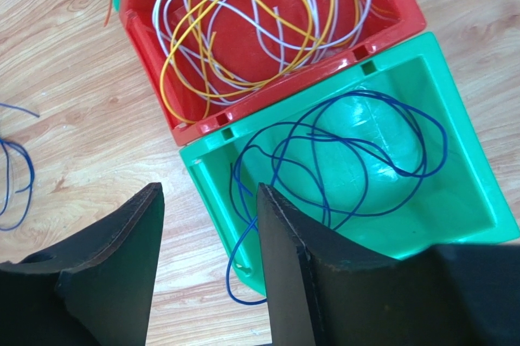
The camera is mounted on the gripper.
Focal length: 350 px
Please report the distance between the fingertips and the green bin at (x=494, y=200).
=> Roughly 6.1in
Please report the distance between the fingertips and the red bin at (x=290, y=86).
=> Roughly 3.7in
